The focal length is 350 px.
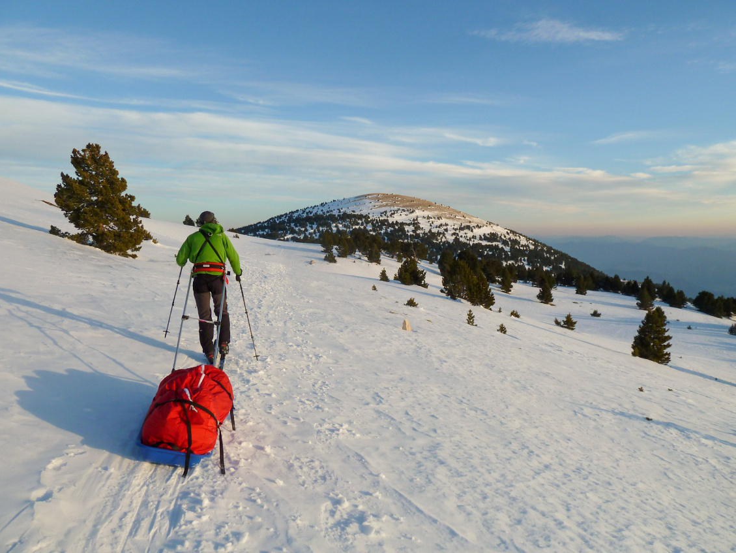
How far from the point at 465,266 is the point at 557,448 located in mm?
25637

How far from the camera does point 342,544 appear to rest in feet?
10.2

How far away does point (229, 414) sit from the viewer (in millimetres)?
4797

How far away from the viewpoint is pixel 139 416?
4.33 meters

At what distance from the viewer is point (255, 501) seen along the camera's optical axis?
3.41m

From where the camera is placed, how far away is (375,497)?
3.79 meters

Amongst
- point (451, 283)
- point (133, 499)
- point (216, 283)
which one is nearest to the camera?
point (133, 499)

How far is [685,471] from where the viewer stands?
5927mm

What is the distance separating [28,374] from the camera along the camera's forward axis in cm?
475

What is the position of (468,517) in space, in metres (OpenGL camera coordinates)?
(1.07, -2.56, -3.73)

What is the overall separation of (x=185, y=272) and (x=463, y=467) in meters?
16.1

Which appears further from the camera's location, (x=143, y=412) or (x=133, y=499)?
(x=143, y=412)

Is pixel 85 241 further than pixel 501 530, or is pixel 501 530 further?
pixel 85 241

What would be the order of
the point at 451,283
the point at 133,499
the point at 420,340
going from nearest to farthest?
the point at 133,499 < the point at 420,340 < the point at 451,283

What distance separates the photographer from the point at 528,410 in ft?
23.5

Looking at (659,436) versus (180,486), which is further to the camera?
(659,436)

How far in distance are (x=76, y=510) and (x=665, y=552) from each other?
5814 mm

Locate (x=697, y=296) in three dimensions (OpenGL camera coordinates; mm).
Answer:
(46088, -2893, -49168)

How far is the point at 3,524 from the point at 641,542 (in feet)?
19.7

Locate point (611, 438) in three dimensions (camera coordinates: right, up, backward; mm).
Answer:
(4608, -3063, -6646)

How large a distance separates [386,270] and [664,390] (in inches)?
1272

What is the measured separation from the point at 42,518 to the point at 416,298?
22230 mm

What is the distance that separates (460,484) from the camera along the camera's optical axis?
14.0 ft
